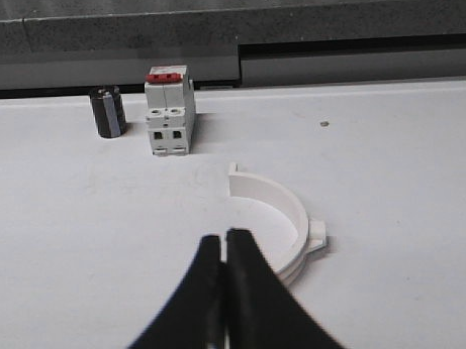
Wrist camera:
Q: Should a helper move the white breaker left or right, as seen here, to put it in line with the gripper?
A: Right.
Q: Quick check: is the dark cylinder left or right of the hand in the frame?
A: Left.
